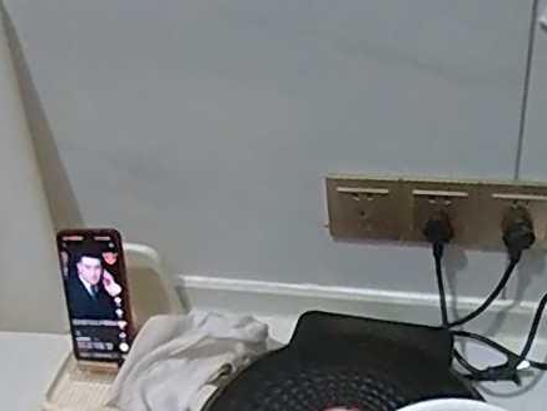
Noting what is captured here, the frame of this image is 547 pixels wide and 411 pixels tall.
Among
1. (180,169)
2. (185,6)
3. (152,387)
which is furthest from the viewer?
(180,169)

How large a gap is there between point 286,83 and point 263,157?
11.0 centimetres

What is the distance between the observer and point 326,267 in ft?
3.408

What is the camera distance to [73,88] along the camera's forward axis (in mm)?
895

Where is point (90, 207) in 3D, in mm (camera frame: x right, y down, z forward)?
(-250, 3, 981)

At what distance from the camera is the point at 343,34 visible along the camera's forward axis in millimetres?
958

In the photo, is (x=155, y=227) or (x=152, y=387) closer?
(x=152, y=387)

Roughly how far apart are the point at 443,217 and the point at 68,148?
48.9cm

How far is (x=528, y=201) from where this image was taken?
0.757 metres

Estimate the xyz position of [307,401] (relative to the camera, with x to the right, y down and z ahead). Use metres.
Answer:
(0.033, 0.191, 0.691)

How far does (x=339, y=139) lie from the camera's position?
1.012 metres

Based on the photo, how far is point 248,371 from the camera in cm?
74.1

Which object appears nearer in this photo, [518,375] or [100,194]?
[518,375]

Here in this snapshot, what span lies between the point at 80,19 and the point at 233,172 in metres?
0.294

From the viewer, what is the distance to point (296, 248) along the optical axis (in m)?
1.043

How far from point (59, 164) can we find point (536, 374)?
64.9cm

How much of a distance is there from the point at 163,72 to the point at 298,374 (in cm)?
43.5

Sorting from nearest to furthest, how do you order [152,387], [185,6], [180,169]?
1. [152,387]
2. [185,6]
3. [180,169]

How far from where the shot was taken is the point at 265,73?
0.967m

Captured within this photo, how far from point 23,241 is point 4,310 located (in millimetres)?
100

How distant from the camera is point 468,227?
0.803 m

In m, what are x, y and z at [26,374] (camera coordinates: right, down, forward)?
(-0.329, 0.225, 0.960)

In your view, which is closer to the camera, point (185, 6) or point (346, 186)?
point (346, 186)
